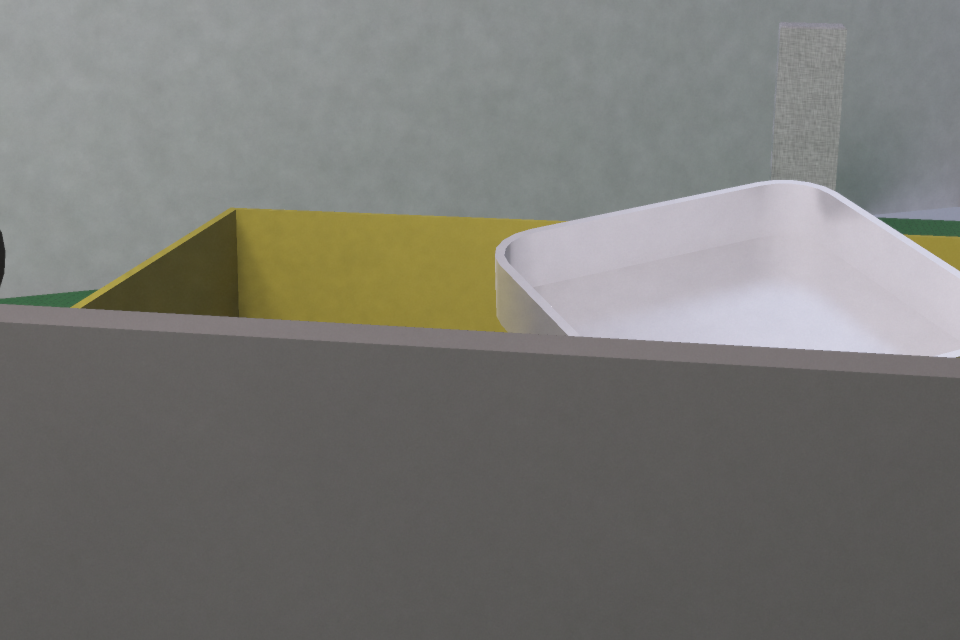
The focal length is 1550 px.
### How far does point [74, 534] lie from the point of view of this shot?
18.5 inches.

### Guess how far point [342, 206] is from the lens.
177.1 inches.

### How far is point [422, 208] beyond point [404, 269] as seen from the camera?
138.3 inches.

